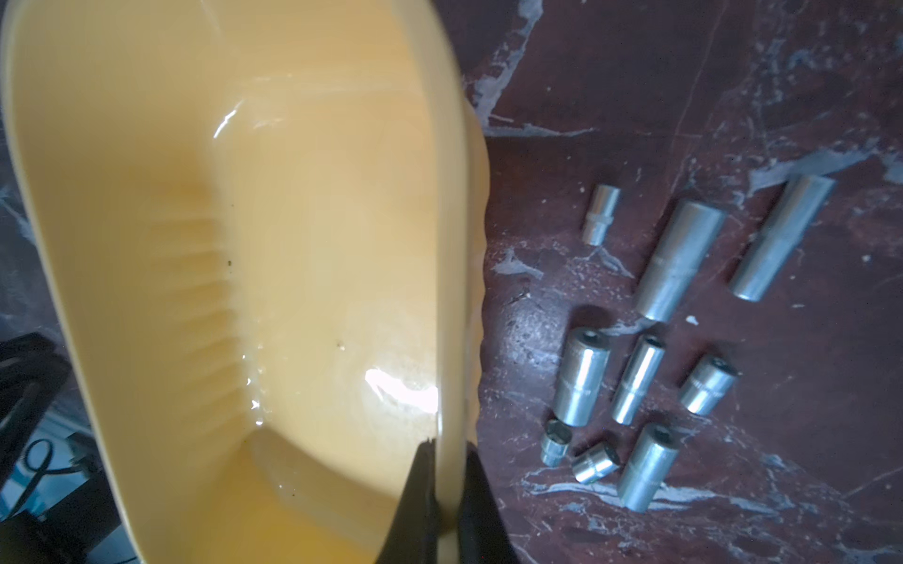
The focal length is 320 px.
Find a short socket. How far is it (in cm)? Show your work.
Location: (713, 377)
Edges: (687, 408), (725, 362)
Size in the image = sqrt((725 - 687)^2 + (408 - 362)^2) = 60 px
Physical size ≈ 2.7 cm
Distance = focal length * physical size / size in the image = 320 * 2.7 / 60 = 14.4 cm
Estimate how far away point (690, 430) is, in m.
0.171
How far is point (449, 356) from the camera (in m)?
0.065
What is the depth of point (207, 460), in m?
0.167
